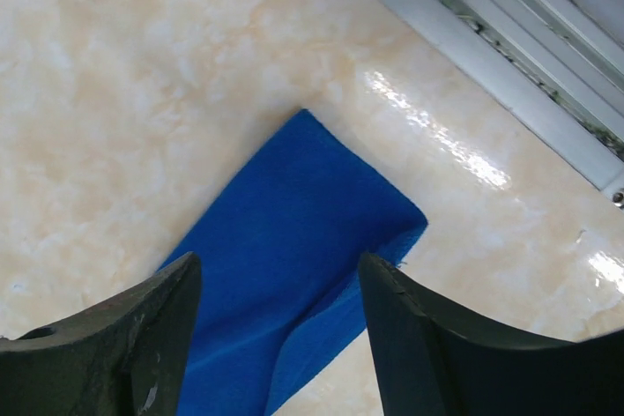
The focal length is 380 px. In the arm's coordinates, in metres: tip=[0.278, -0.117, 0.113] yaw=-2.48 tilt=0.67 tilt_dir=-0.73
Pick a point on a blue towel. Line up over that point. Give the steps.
Blue towel: at (307, 209)
Spot straight below the gripper: (305, 209)
Offset right in the image ≈ 0.001 m
Offset up in the image ≈ 0.000 m
Image right, in the arm's axes = (cos(yaw), sin(yaw)) = (cos(-2.48), sin(-2.48)) = (-0.789, -0.614)
Image up, in the arm's axes = (-sin(yaw), cos(yaw)) = (0.614, -0.789)
Move = offset right × image right + offset up × image up = 0.001 × (-0.789, -0.614) + 0.000 × (0.614, -0.789) = (-0.001, -0.001) m
New position = tip + move = (0.278, -0.117) + (-0.001, -0.001) = (0.277, -0.118) m
Distance to move = √((-0.001)² + (-0.001)²) = 0.001 m
Lined up before moving (within 0.02 m)? 0.001 < 0.02, so yes
